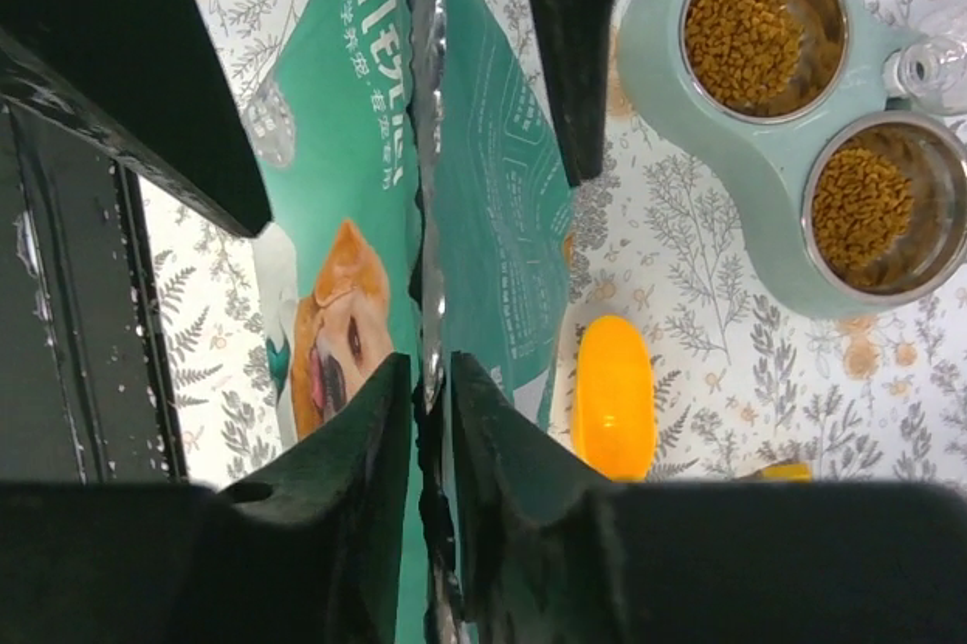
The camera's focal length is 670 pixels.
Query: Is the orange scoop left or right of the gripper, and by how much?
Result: 12.7cm right or so.
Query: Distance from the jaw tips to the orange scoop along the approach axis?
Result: Close to 14.5cm.
